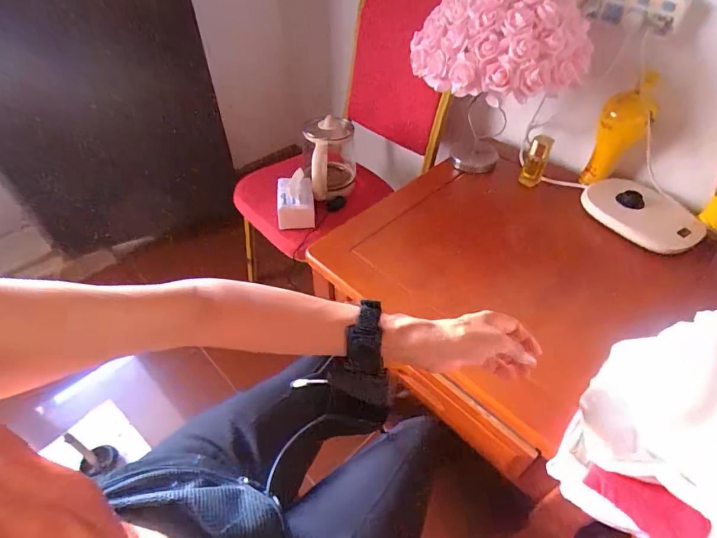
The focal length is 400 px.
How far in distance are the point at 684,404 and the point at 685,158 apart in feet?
2.187

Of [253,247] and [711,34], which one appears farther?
[253,247]

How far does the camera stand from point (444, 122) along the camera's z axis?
1.163 m

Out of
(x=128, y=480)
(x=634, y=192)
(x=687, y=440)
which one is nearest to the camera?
(x=687, y=440)

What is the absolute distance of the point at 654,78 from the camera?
82.3cm

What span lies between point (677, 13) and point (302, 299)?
885mm

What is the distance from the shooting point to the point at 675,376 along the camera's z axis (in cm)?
42.3

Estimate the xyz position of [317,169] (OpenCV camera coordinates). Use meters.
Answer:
(-0.107, -0.260, 1.048)

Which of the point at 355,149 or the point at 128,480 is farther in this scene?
the point at 355,149

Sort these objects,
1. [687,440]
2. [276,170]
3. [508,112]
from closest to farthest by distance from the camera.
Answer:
[687,440] → [508,112] → [276,170]

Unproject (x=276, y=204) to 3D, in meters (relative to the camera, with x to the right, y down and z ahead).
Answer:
(-0.201, -0.157, 0.987)

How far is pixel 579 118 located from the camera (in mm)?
960

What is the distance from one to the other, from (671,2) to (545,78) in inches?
11.03

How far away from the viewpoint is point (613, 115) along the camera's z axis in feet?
2.716

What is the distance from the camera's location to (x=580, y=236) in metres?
0.865

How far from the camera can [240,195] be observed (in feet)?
3.456

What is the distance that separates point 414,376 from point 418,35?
70.8 cm

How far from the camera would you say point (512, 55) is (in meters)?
0.713

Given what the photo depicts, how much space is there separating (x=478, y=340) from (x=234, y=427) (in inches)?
15.38

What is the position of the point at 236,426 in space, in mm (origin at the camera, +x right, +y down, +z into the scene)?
(-180, 231, 590)

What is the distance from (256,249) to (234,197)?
0.158 meters

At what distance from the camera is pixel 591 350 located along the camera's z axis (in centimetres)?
81.5
